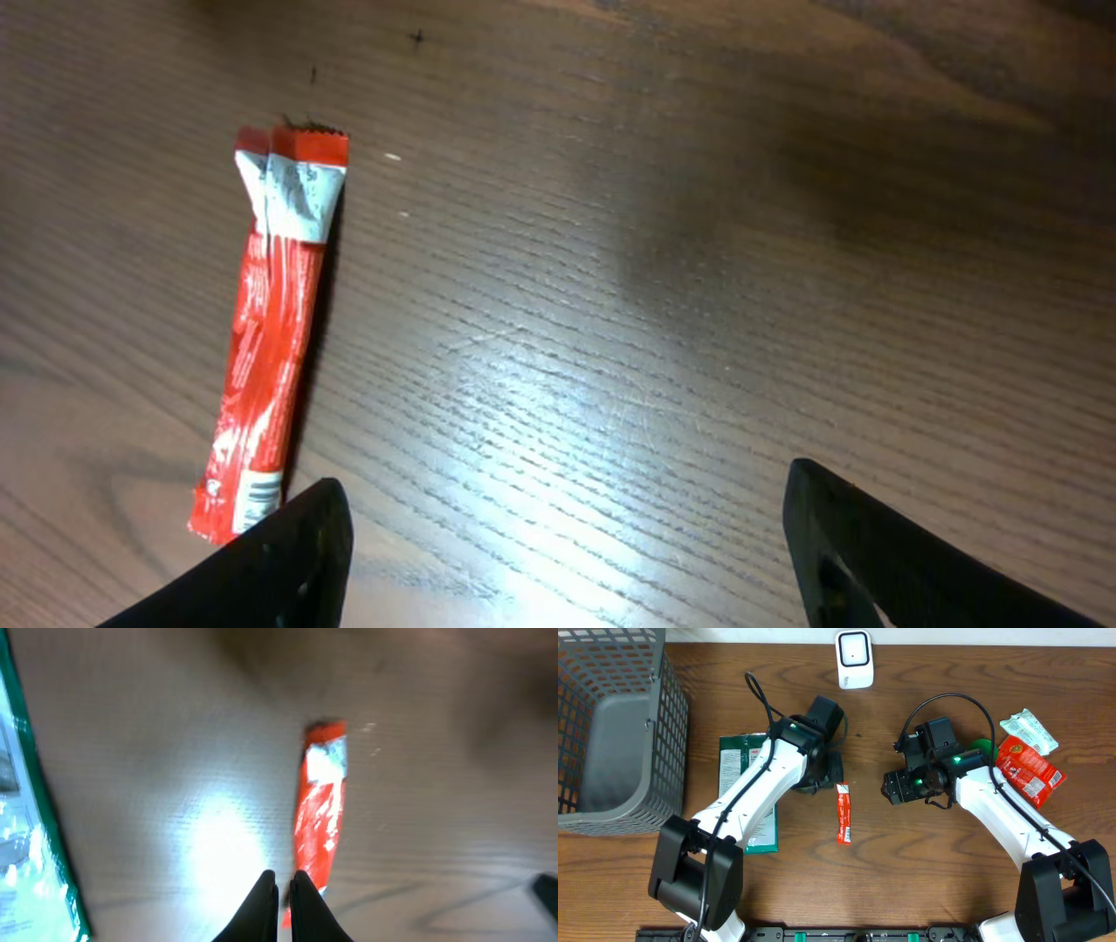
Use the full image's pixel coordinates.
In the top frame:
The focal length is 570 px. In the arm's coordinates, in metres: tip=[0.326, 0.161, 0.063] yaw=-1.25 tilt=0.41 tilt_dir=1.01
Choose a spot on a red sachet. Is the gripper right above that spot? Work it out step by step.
Red sachet: at (264, 384)
Spot straight below the gripper: (622, 403)
Error right in the picture ≈ -0.121 m
Error up in the picture ≈ -0.002 m
Picture right, in the arm's axes = (cos(yaw), sin(yaw)) = (cos(-1.25), sin(-1.25)) = (0.315, -0.949)
Picture up, in the arm's axes = (-sin(yaw), cos(yaw)) = (0.949, 0.315)
Move = error right · picture right + error up · picture up = -0.121 · (0.315, -0.949) + (-0.002) · (0.949, 0.315) = (-0.040, 0.114) m
Target = tip + move = (0.326, 0.161) + (-0.040, 0.114) = (0.286, 0.275) m
Length of the move = √((-0.040)² + 0.114²) = 0.121 m
Lined up (within 0.02 m)? 0.121 ≥ 0.02, so no
